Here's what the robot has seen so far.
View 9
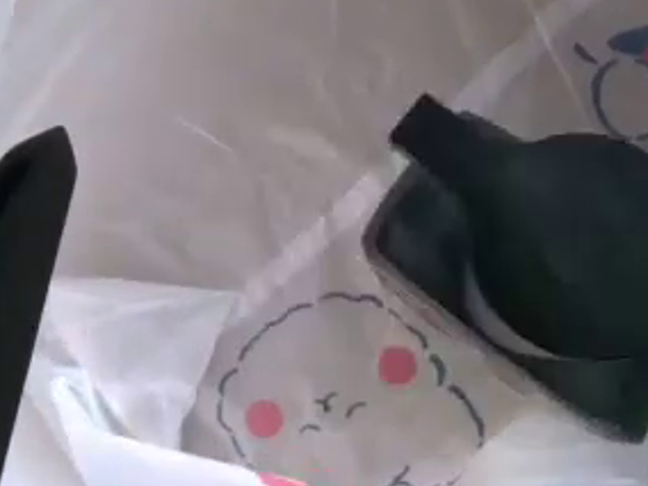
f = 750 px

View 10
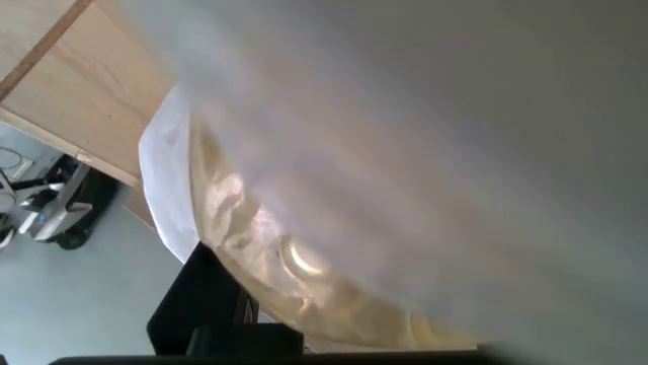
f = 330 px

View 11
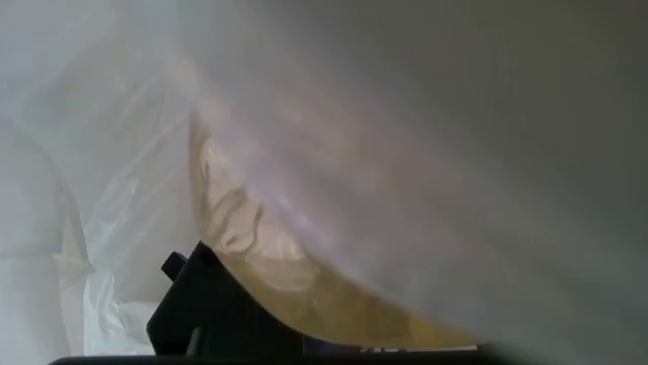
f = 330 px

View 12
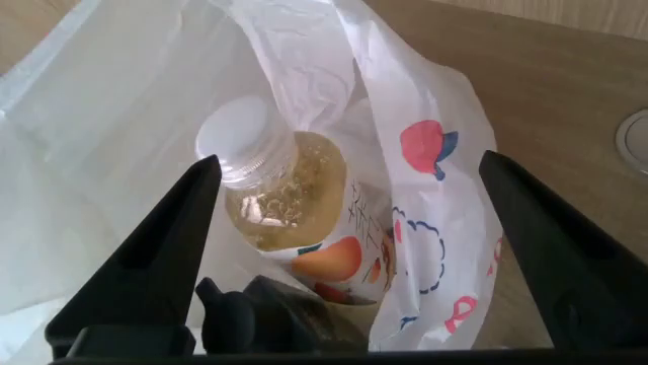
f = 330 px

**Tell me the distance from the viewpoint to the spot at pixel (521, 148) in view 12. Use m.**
0.27m

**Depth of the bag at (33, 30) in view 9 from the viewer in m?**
0.22m

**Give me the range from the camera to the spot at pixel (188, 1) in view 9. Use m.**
0.22m

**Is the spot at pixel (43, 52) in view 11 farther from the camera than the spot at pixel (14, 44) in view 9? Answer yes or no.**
No

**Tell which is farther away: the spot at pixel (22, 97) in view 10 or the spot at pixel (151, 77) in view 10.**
The spot at pixel (151, 77) in view 10

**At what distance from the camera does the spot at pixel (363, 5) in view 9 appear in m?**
0.22m

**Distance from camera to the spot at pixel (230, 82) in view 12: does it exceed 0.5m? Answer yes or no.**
No

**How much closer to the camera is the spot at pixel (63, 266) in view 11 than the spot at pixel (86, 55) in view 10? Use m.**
0.37m

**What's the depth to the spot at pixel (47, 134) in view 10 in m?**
0.58m

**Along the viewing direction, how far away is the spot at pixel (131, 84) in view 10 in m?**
0.65m

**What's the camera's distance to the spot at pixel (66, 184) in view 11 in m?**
0.21m

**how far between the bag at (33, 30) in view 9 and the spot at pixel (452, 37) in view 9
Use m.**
0.13m

